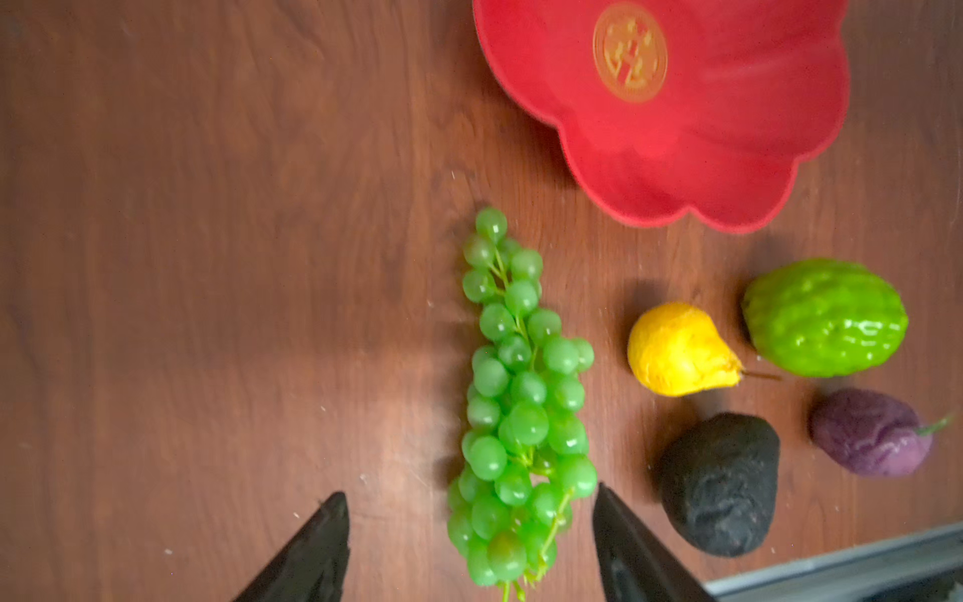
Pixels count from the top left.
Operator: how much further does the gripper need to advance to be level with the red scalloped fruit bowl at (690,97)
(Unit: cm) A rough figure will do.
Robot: Approx. 22 centimetres
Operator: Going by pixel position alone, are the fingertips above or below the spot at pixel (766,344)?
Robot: Below
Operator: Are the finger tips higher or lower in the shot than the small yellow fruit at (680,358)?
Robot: Lower
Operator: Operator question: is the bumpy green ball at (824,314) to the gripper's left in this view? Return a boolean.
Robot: False
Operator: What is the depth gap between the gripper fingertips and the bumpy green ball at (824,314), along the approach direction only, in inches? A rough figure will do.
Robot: Approx. 5 inches
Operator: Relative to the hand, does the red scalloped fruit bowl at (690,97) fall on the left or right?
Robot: Right
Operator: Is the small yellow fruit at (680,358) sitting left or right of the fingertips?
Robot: Right
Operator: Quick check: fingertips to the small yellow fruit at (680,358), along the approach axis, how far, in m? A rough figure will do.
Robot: Approx. 0.10 metres
